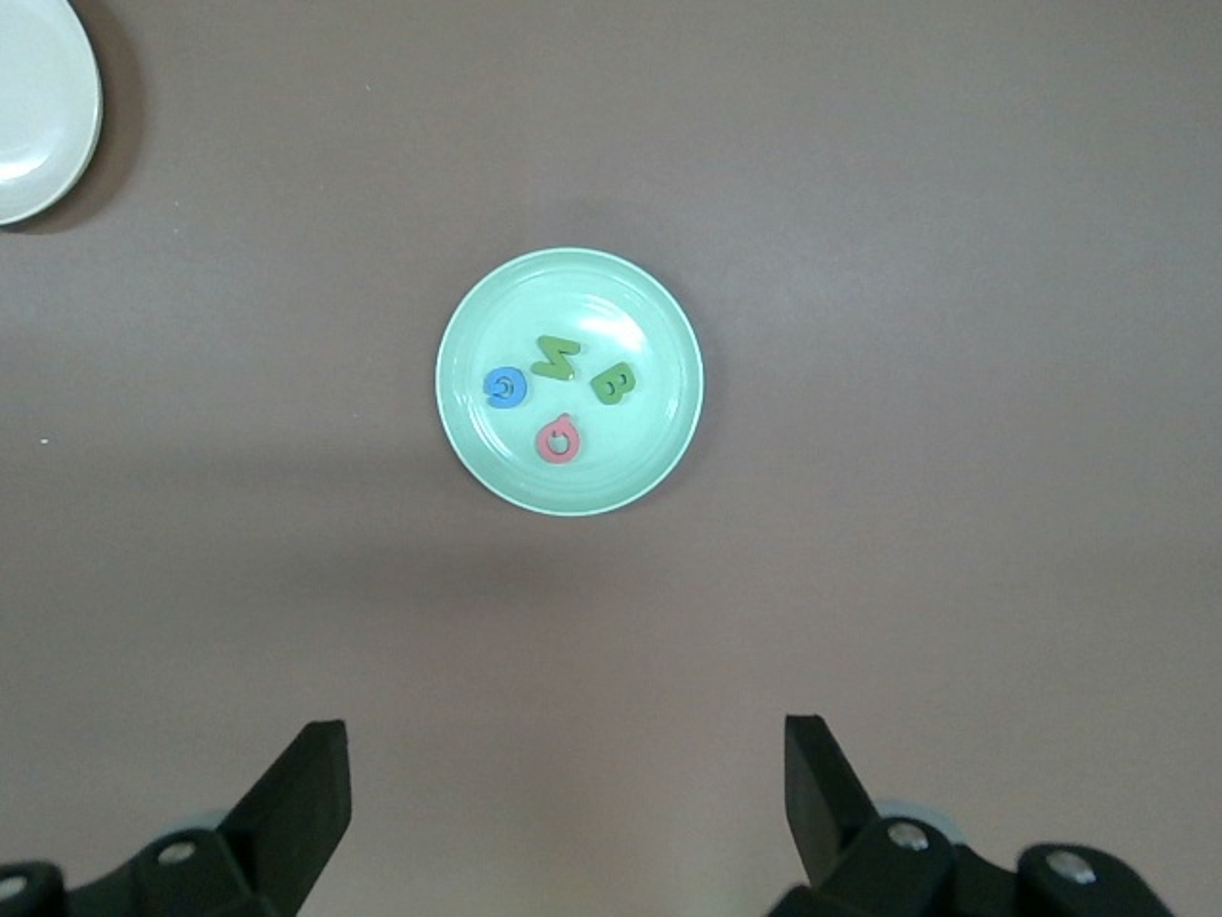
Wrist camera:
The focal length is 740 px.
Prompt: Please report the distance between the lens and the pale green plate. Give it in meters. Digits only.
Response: 0.568

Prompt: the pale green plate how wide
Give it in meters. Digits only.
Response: 0.199

